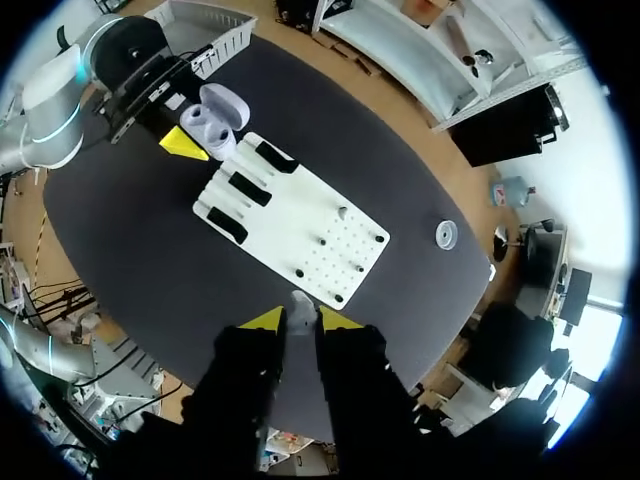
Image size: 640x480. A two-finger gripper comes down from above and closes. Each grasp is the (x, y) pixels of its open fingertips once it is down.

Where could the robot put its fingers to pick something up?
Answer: [[222, 235], [237, 212]]

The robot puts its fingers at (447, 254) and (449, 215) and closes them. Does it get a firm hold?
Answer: Yes

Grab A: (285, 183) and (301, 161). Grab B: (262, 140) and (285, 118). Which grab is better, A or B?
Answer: A

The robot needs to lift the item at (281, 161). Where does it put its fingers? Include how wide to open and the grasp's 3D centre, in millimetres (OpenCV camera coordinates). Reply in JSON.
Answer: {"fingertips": [[267, 171], [283, 150]], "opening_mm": 42, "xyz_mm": [-48, -110, 307]}

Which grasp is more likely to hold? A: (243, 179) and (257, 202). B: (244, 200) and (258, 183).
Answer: B

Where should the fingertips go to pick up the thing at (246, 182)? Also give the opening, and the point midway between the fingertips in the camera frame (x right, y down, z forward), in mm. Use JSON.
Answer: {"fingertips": [[242, 202], [258, 179]], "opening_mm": 42, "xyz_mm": [-84, -63, 302]}

